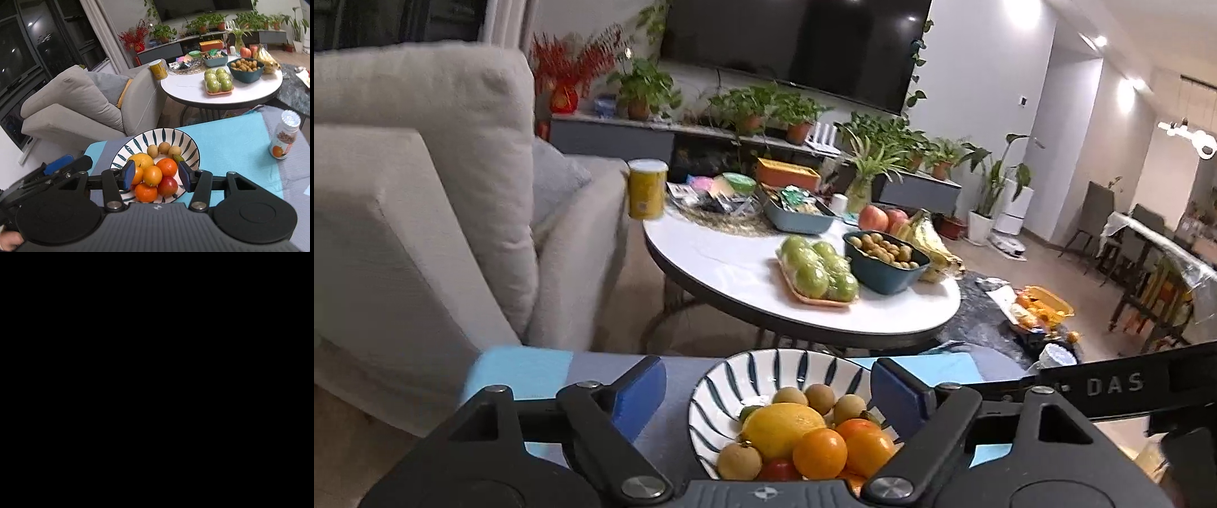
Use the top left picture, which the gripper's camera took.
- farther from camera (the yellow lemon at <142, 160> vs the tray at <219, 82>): The tray
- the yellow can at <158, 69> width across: 9 centimetres
